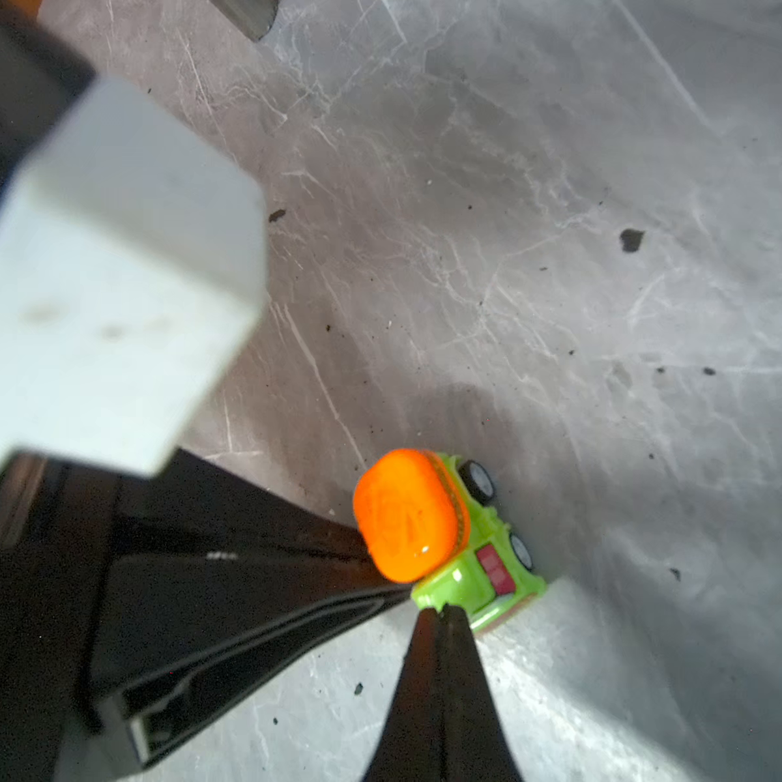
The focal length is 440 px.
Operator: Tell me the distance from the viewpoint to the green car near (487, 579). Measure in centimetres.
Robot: I'd estimate 10.9 centimetres.
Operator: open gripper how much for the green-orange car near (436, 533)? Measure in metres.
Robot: roughly 0.034 metres
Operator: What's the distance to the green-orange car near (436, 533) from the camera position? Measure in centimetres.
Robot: Its depth is about 10.6 centimetres.
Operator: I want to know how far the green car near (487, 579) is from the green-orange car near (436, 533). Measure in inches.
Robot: That's roughly 0.7 inches.
